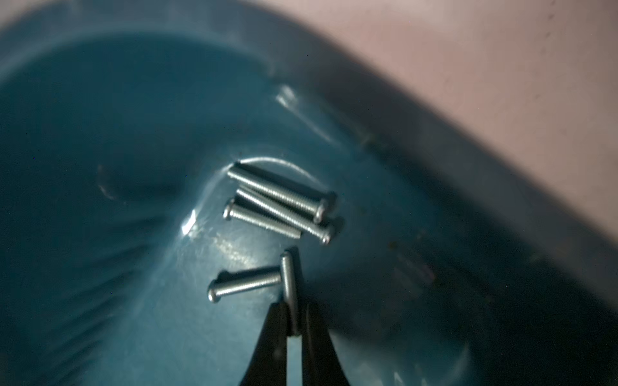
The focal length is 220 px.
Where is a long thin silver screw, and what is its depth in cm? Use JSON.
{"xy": [316, 208], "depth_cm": 8.5}
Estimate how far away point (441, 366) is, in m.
0.089
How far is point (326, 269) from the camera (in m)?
0.092
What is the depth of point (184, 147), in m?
0.076
